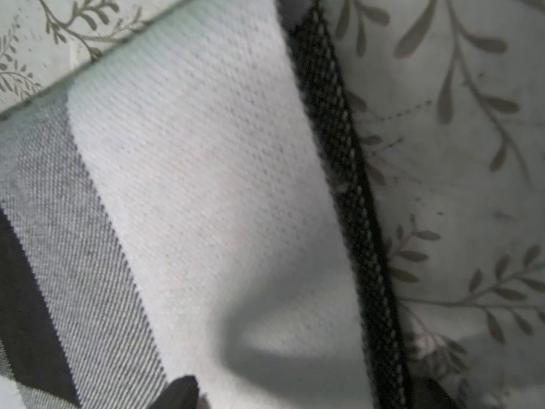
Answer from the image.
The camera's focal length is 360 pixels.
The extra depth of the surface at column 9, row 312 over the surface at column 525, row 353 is 11.7cm.
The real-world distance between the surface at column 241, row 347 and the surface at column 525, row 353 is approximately 7.2cm.
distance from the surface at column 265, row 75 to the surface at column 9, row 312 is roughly 19.0cm
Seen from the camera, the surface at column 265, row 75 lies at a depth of 7.5cm.
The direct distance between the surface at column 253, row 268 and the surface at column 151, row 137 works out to 4.2cm.
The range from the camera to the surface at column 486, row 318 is 8.0cm.
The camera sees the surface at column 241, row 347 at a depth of 10.4cm.
